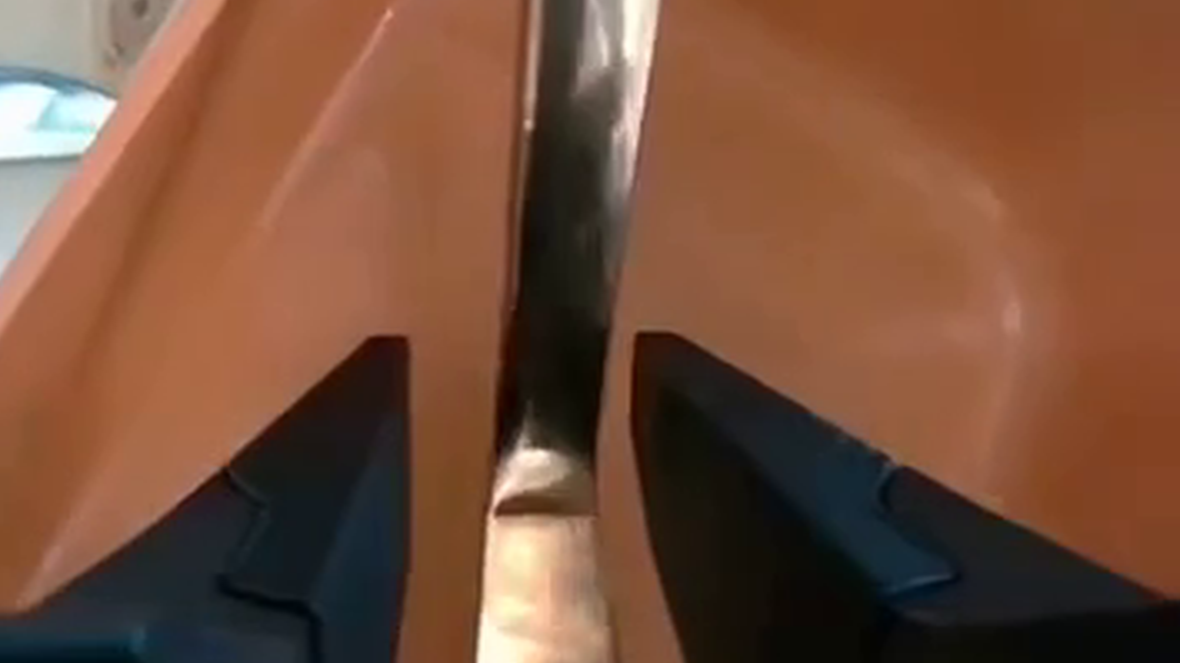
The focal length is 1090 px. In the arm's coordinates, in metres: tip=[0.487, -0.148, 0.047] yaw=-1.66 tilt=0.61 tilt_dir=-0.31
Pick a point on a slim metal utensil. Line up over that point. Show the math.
Slim metal utensil: pixel (585, 11)
Going straight down, the gripper lands at: (544, 392)
Offset right in the image ≈ -0.001 m
Offset up in the image ≈ 0.032 m
Image right, in the arm's axes = (cos(yaw), sin(yaw)) = (cos(-1.66), sin(-1.66)) = (-0.089, -0.996)
Image up, in the arm's axes = (-sin(yaw), cos(yaw)) = (0.996, -0.089)
Move = offset right * image right + offset up * image up = -0.001 * (-0.089, -0.996) + 0.032 * (0.996, -0.089) = (0.032, -0.002) m
Goal = tip + move = (0.487, -0.148) + (0.032, -0.002) = (0.519, -0.150) m
Distance to move = sqrt(0.032^2 + (-0.002)^2) = 0.032 m
Lined up before moving (within 0.02 m)? 0.032 >= 0.02, so no
